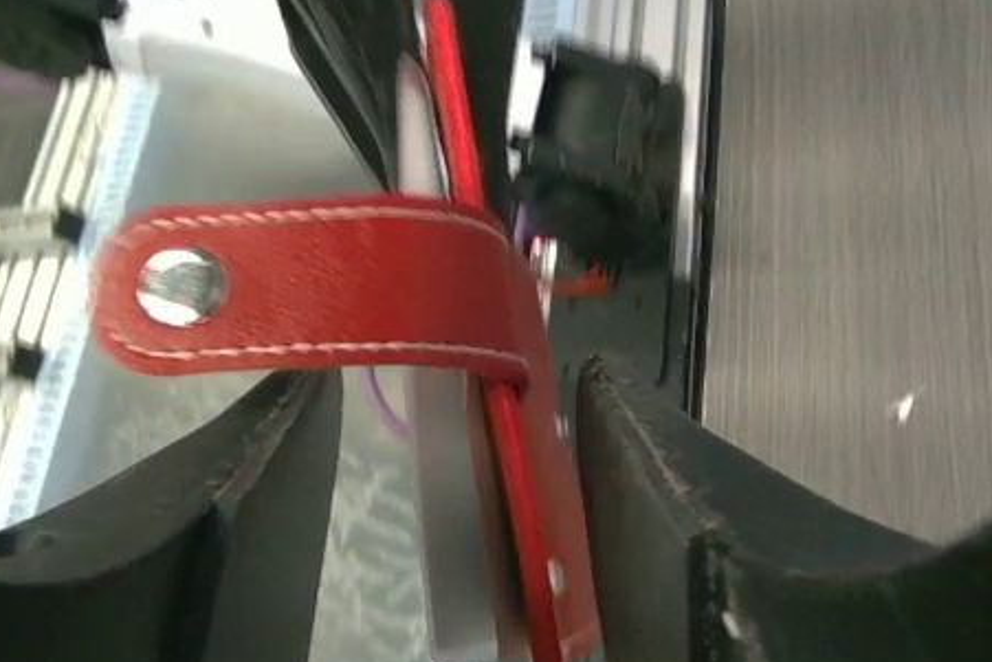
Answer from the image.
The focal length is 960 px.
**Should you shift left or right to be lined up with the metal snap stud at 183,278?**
I'd say left.

